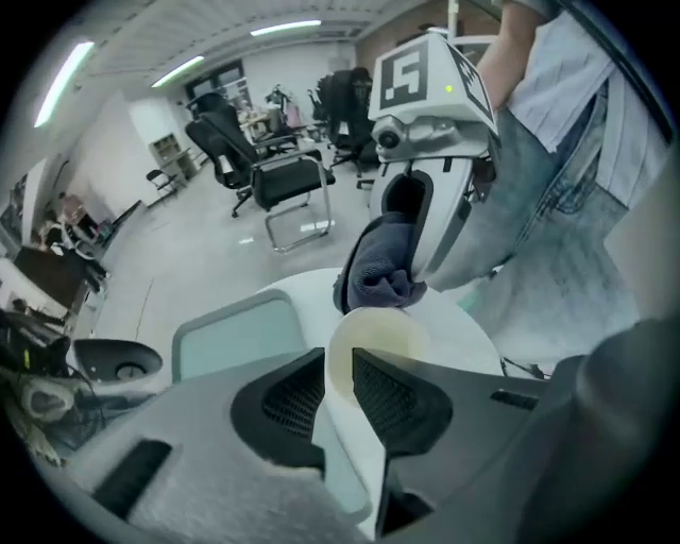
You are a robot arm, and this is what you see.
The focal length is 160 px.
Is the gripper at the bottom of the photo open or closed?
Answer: The gripper is open, with a gap between its two black fingers.
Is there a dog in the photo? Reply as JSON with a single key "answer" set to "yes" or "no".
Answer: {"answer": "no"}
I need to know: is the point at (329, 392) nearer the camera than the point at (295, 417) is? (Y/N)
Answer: N
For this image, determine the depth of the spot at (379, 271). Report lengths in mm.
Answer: 105
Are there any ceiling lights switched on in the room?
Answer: Yes, several are on.
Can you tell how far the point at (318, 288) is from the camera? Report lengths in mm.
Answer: 238
